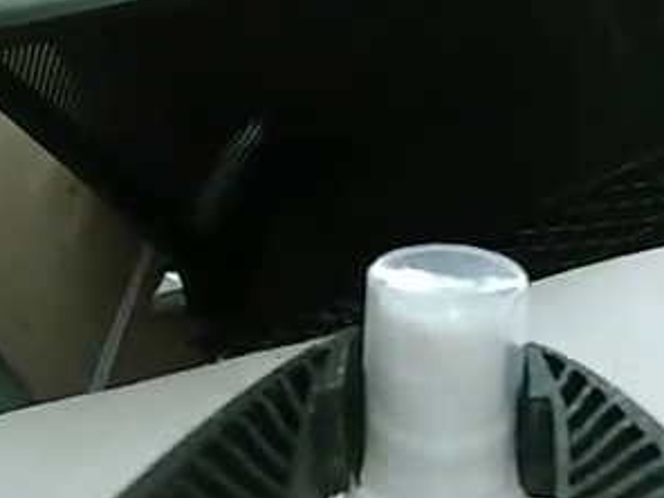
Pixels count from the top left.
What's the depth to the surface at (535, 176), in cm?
It's roughly 64.5 centimetres from the lens.
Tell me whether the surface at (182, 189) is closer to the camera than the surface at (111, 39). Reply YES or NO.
NO
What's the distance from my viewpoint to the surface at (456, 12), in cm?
I'd estimate 52.5 centimetres.
